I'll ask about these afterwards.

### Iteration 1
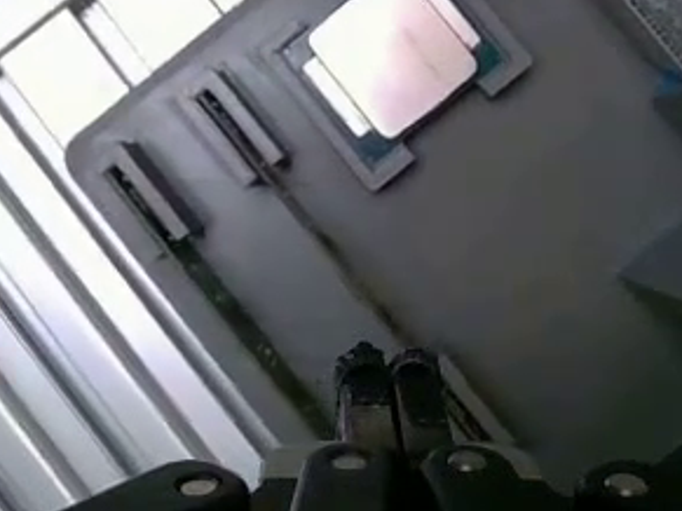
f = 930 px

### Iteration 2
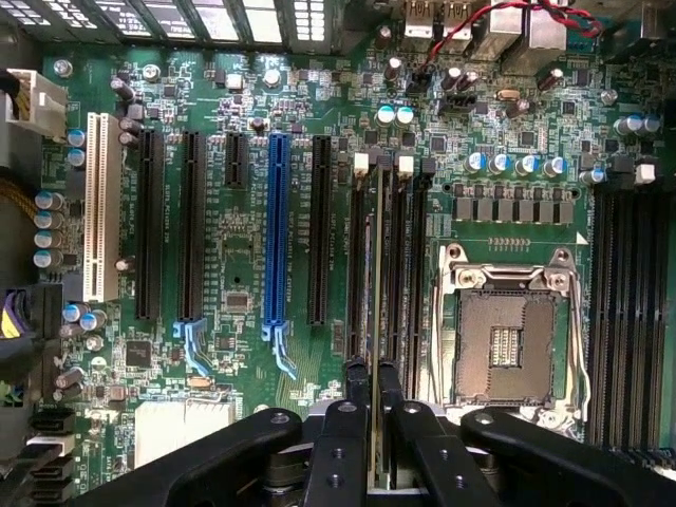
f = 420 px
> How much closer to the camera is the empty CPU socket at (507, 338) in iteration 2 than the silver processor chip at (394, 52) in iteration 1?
7.3 centimeters
